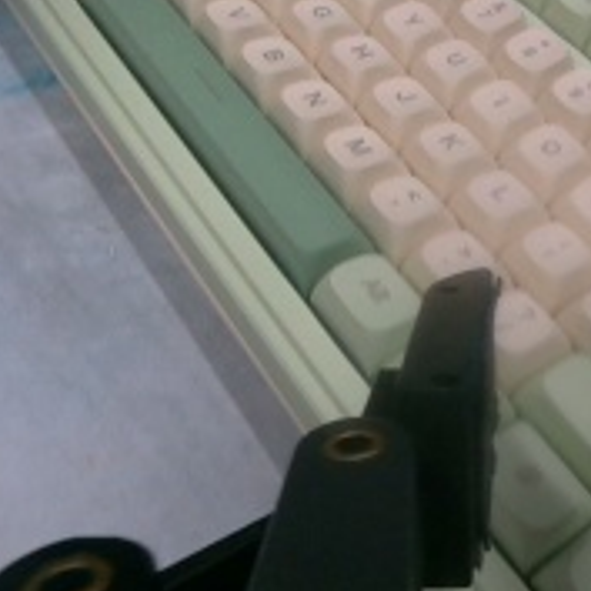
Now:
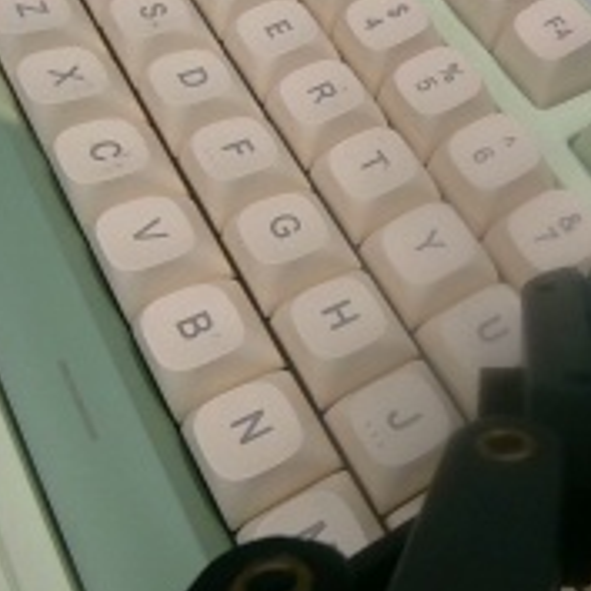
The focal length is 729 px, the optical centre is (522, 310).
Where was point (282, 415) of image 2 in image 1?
[331, 93]
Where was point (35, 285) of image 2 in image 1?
[170, 38]
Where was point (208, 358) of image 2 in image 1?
[283, 67]
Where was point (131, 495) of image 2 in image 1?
[247, 127]
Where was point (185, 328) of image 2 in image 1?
[267, 55]
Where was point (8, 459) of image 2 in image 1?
[163, 126]
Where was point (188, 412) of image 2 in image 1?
[274, 95]
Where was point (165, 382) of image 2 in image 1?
[258, 81]
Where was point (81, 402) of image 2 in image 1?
[210, 86]
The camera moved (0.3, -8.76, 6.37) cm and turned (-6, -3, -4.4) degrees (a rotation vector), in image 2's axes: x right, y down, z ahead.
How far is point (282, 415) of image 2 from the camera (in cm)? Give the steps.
In image 1: (331, 93)
Lens distortion: small
Corrected for the turn = (331, 93) rotated by (6, 3, 4.4) degrees = (385, -3)
Disparity in y = -3 − 415 = -418 px
Pixels from centre = -3 − 310 = -313 px
Depth = (focal length × move down − pixels from centre × move ahead) / disparity = (729 × (-8.76) − (-313) × 6.37) / (-418) = (-6386.04 − (-1993.81)) / (-418) = -4392.23 / (-418) = 10.5 cm
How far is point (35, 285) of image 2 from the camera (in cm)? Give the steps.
In image 1: (170, 38)
Lens distortion: too large to triangulate
Estimated depth ≈ 10.9 cm
